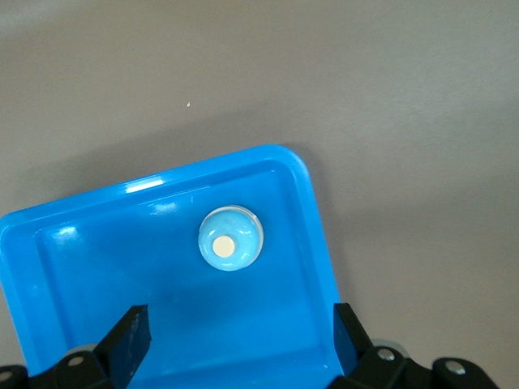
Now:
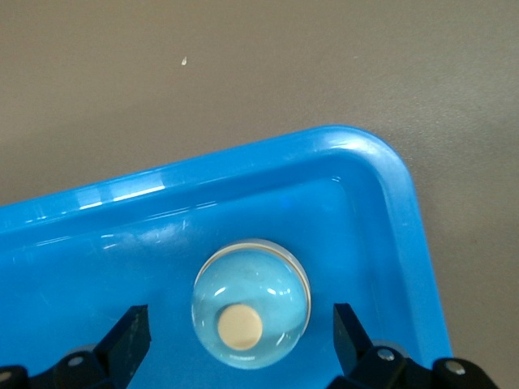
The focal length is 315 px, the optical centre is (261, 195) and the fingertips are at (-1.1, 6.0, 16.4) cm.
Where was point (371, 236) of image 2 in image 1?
[292, 201]
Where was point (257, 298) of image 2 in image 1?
[233, 234]
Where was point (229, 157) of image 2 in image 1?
[213, 162]
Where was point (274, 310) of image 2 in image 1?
[242, 240]
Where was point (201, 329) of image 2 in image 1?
[204, 249]
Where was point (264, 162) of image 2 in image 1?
[233, 164]
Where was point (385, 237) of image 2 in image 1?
[296, 201]
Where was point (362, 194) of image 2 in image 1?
[287, 179]
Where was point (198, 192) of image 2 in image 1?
[198, 180]
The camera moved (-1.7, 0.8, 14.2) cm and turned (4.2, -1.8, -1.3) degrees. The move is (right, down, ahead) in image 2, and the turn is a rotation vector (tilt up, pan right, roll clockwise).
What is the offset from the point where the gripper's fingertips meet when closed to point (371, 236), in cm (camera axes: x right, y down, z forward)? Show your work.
In image 1: (292, 201)
Lens distortion: small
Without the rotation = (292, 201) rotated by (-4.2, 1.8, 1.3) degrees = (302, 225)
Disparity in x = 302 - 371 = -69 px
Pixels from centre = 302 - 261 = 41 px
Depth = (focal length * move right - pixels from centre * move ahead) / disparity = (315 * (-1.7) - 41 * 14.2) / (-69) = (-535.5 - 582.2) / (-69) = -1117.7 / (-69) = 16.2 cm
Right of the camera = (x - centre x) * depth / focal length = (371 - 261) * 16.2 / 315 = 5.7 cm
Down from the camera = (y - centre y) * depth / focal length = (236 - 195) * 16.2 / 315 = 2.1 cm
Offset = (right, down, depth) - fingertips = (5.7, 2.1, 16.2) - (-1.1, 6.0, 16.4) = (6.8, -3.9, -0.2) cm
Would closing now pinch that exact spot? no
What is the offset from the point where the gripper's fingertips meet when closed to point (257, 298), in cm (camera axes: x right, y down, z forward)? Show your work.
In image 1: (233, 234)
Lens distortion: small
Without the rotation = (233, 234) rotated by (-4.2, 1.8, 1.3) degrees = (242, 257)
Disparity in y = 257 - 298 = -41 px
Pixels from centre = 257 - 195 = 62 px
Depth = (focal length * move down - pixels from centre * move ahead) / disparity = (315 * 0.8 - 62 * 14.2) / (-41) = (252 - 880.4) / (-41) = -628.4 / (-41) = 15.3 cm
Right of the camera = (x - centre x) * depth / focal length = (257 - 261) * 15.3 / 315 = -0.2 cm
Down from the camera = (y - centre y) * depth / focal length = (298 - 195) * 15.3 / 315 = 5.0 cm
Offset = (right, down, depth) - fingertips = (-0.2, 5.0, 15.3) - (-1.1, 6.0, 16.4) = (0.9, -1.0, -1.1) cm
Would closing now pinch that exact spot? maybe
